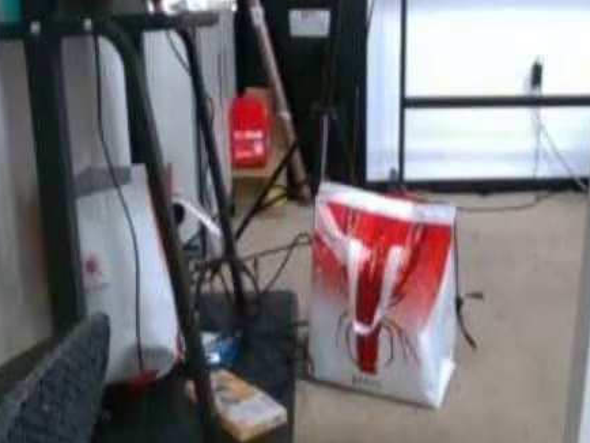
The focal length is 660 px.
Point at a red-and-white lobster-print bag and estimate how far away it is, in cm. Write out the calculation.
Pixel: (385, 247)
Endpoints: (312, 292), (455, 297)
Span in pixels = √((455 − 312)² + (297 − 292)²) = 143 px
Real span ≈ 28.7 cm
Depth = focal length × real span / span in pixels = 660 × 28.7 / 143 = 132.5 cm
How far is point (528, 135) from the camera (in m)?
2.930
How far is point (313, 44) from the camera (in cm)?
273.8
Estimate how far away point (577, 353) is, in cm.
81.3
